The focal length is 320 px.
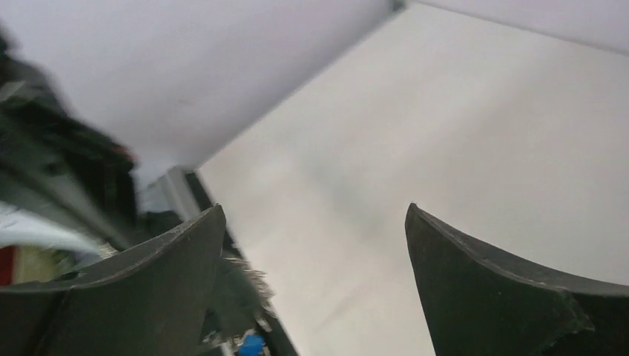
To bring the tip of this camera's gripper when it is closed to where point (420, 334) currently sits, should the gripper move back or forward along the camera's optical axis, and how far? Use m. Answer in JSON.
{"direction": "forward", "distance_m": 0.250}

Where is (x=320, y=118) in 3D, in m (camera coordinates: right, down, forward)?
(0.008, -0.130, 0.697)

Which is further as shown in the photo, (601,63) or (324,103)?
(324,103)

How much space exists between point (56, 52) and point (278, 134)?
1.387 feet

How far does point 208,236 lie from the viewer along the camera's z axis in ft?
0.407

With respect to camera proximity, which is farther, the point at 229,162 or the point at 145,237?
the point at 229,162

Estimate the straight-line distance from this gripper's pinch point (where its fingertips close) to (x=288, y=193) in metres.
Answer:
0.463

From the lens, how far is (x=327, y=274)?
0.489 metres

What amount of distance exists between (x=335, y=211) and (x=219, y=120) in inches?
16.48

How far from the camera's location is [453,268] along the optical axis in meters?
0.097

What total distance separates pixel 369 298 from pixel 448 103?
381mm

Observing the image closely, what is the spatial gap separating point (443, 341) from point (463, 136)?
50.0 cm

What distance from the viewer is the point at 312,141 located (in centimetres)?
66.6

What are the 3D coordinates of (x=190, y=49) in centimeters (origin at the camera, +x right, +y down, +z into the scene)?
(-26.4, -27.0, 66.5)

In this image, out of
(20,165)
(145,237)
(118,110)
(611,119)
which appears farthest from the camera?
(118,110)

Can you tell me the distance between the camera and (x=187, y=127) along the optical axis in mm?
756

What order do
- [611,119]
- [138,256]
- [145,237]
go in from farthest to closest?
[611,119] > [145,237] > [138,256]

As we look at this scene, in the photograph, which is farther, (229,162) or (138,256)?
(229,162)

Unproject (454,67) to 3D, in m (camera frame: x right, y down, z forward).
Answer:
(0.276, -0.222, 0.640)

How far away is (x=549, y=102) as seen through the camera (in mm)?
519

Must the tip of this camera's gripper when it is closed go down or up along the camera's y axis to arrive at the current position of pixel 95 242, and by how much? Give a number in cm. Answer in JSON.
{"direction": "down", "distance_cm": 2.8}

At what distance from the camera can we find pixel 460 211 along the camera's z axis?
0.471 m

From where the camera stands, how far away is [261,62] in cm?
76.6

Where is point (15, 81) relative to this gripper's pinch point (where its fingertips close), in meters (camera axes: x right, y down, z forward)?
(-0.181, -0.076, 0.042)

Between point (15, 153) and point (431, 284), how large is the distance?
236 millimetres

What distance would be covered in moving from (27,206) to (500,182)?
531 millimetres

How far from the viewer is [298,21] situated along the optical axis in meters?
0.756
